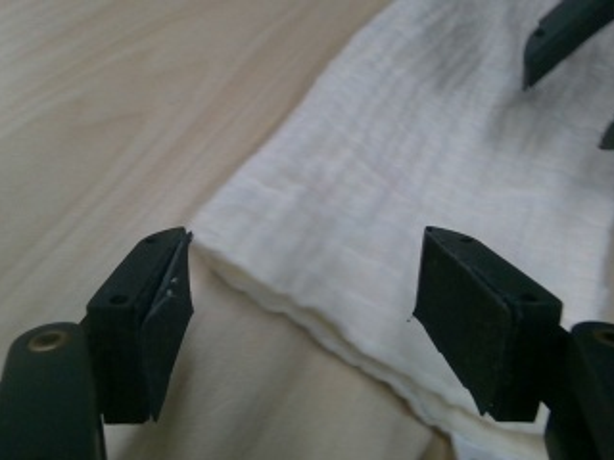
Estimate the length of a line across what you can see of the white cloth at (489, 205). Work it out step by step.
Real size ≈ 13.5 cm
Edge pixels: (286, 122), (605, 253)
Apparent size = sqrt((605 - 286)^2 + (253 - 122)^2) = 345 px
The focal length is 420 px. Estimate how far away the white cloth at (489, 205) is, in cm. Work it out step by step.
Distance from the camera = focal length * real size / apparent size = 420 * 13.5 / 345 = 16.4 cm
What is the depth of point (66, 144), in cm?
14.3
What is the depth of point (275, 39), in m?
0.194
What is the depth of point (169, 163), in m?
0.147
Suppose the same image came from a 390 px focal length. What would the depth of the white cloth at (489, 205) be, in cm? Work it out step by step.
Distance from the camera = focal length * real size / apparent size = 390 * 13.5 / 345 = 15.3 cm
